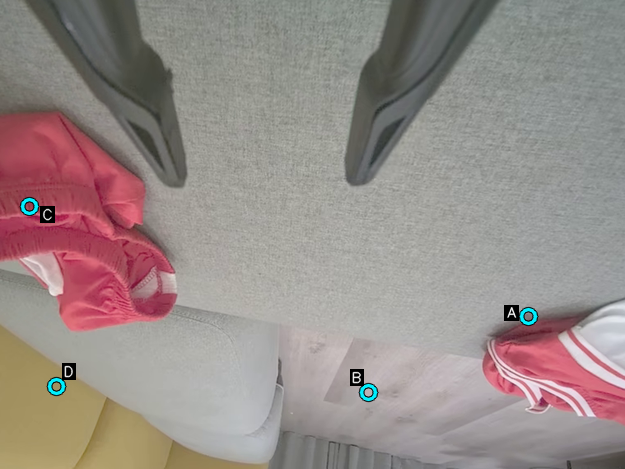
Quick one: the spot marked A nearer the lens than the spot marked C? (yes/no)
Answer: no
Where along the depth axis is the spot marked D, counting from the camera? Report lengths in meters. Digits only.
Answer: 1.146
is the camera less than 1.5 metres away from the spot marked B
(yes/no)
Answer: no
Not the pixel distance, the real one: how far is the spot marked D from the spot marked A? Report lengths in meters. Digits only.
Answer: 1.297
